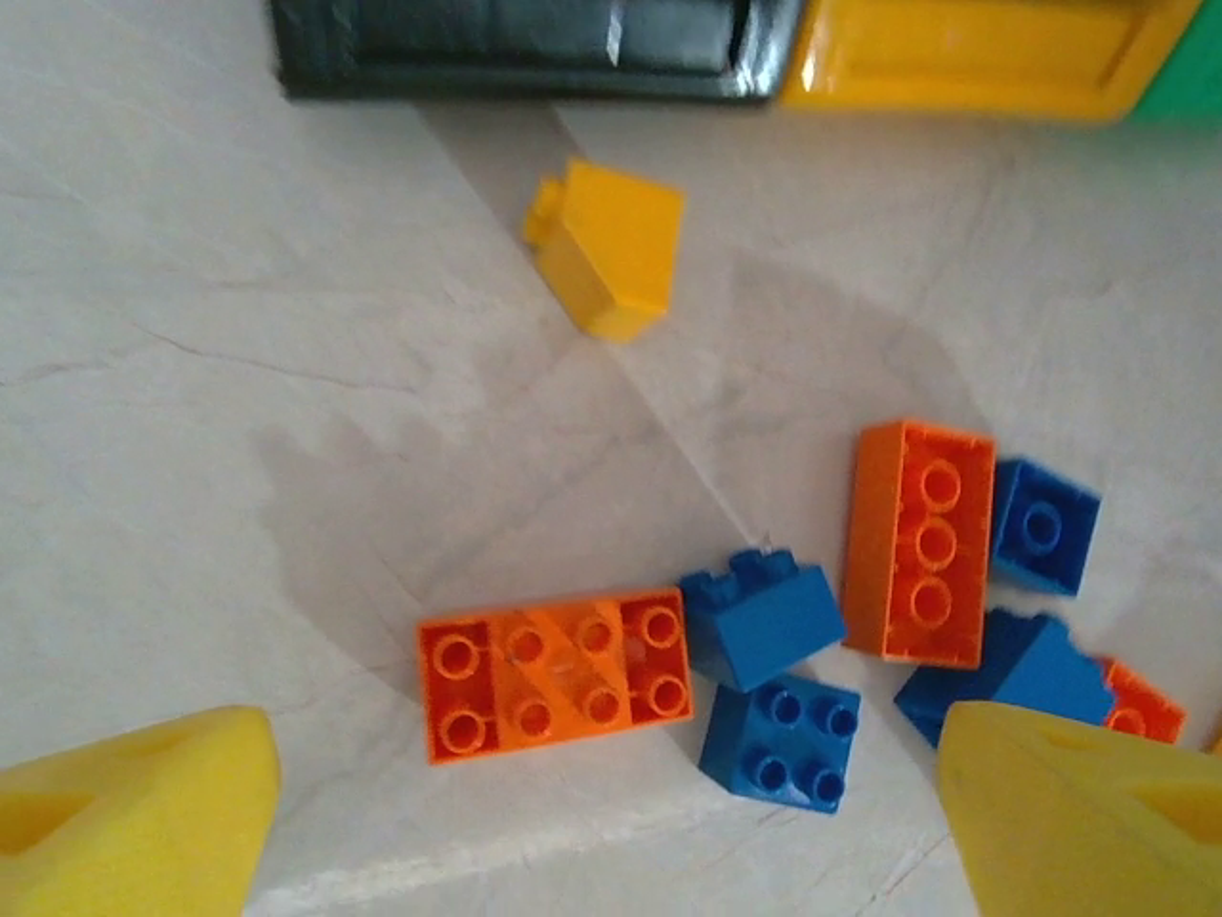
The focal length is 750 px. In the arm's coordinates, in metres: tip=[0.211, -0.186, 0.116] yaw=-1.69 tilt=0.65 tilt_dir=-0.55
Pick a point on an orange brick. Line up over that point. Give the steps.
Orange brick: at (556, 673)
Where the gripper would land: (495, 663)
Gap right in the picture: about 0.014 m
Gap up in the picture: about -0.003 m
Picture right, in the arm's axes = (cos(yaw), sin(yaw)) = (cos(-1.69), sin(-1.69)) = (-0.119, -0.993)
Picture up, in the arm's axes = (-sin(yaw), cos(yaw)) = (0.993, -0.119)
Move = gap right * picture right + gap up * picture up = 0.014 * (-0.119, -0.993) + (-0.003) * (0.993, -0.119) = (-0.005, -0.014) m
Goal = tip + move = (0.211, -0.186) + (-0.005, -0.014) = (0.206, -0.200) m
Length of the move = sqrt((-0.005)^2 + (-0.014)^2) = 0.015 m
Lined up before the move (within 0.02 m)? 0.015 < 0.02, so yes
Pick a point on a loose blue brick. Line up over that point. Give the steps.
Loose blue brick: at (764, 616)
Where the gripper would land: (495, 663)
Gap right in the picture: about 0.061 m
Gap up in the picture: about 0.009 m
Picture right, in the arm's axes = (cos(yaw), sin(yaw)) = (cos(-1.69), sin(-1.69)) = (-0.119, -0.993)
Picture up, in the arm's axes = (-sin(yaw), cos(yaw)) = (0.993, -0.119)
Move = gap right * picture right + gap up * picture up = 0.061 * (-0.119, -0.993) + 0.009 * (0.993, -0.119) = (0.002, -0.062) m
Goal = tip + move = (0.211, -0.186) + (0.002, -0.062) = (0.213, -0.248) m
Length of the move = sqrt(0.002^2 + (-0.062)^2) = 0.062 m
Lined up before the move (within 0.02 m)? 0.062 >= 0.02, so no
